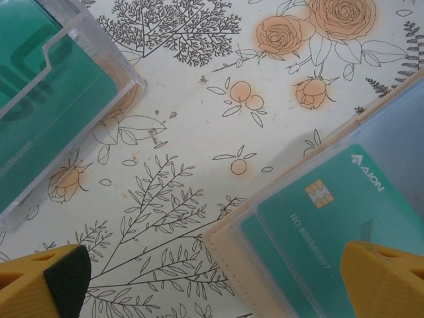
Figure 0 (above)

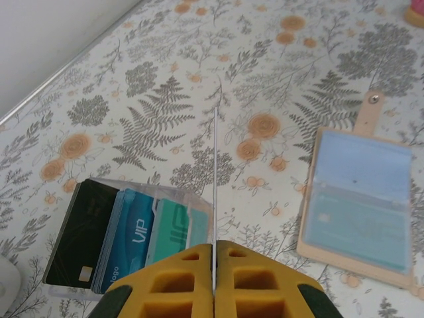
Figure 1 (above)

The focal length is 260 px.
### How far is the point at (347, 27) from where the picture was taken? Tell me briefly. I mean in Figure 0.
Somewhere near 15.1 cm.

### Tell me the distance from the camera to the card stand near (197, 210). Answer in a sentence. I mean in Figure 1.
The depth is 27.0 cm.

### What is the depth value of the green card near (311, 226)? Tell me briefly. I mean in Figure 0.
Looks like 11.9 cm.

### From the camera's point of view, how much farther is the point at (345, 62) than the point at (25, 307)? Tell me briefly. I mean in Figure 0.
8.2 cm farther.

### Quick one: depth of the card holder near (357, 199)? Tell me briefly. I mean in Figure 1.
27.2 cm or so.

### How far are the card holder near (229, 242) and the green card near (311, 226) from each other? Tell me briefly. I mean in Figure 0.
Roughly 3.9 cm.

